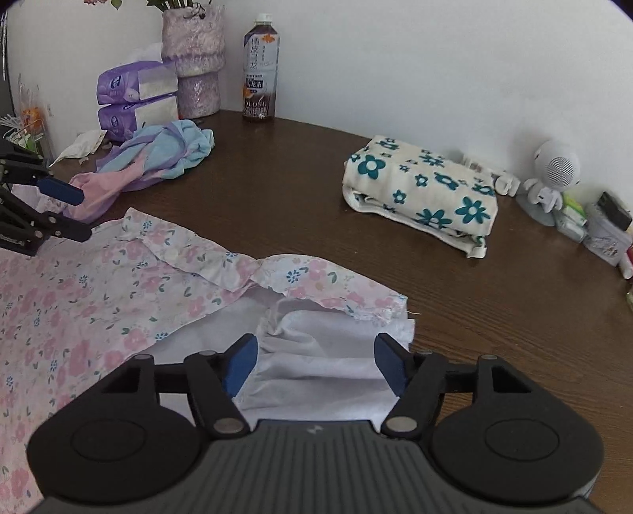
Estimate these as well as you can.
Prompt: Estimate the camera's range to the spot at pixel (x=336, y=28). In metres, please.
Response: 0.376

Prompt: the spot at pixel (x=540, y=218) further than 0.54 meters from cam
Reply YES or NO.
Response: NO

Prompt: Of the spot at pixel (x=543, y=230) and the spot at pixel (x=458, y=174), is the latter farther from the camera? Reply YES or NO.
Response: NO

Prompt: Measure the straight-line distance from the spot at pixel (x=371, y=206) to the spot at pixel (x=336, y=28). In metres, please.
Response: 0.343

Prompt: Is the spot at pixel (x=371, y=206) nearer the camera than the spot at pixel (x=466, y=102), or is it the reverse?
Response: spot at pixel (x=371, y=206)

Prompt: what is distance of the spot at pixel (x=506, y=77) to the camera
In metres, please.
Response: 0.316

